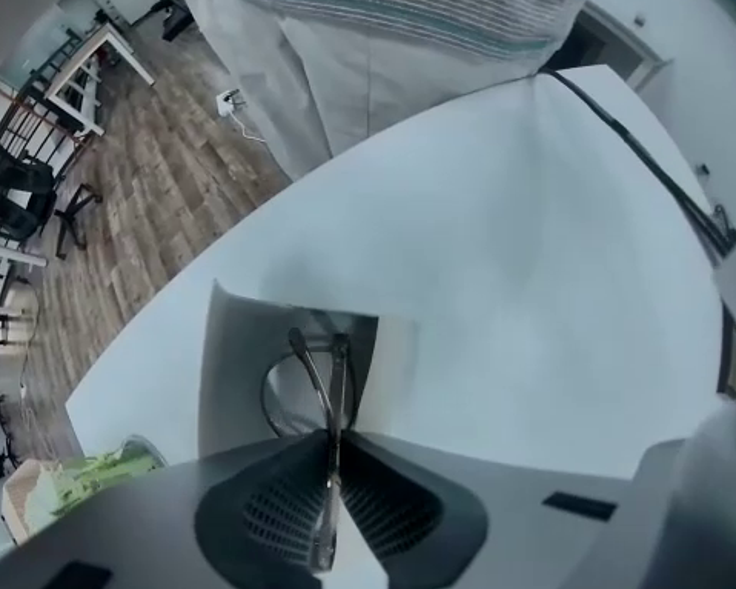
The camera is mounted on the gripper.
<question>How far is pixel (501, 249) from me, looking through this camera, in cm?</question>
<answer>14.1</answer>
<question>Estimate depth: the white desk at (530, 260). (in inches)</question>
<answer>5.5</answer>
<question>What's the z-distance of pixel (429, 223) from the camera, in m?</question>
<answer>0.142</answer>
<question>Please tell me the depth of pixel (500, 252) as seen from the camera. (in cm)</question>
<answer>14.0</answer>
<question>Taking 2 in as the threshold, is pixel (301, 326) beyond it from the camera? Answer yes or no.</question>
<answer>yes</answer>
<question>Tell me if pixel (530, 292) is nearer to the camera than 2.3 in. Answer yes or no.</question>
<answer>no</answer>
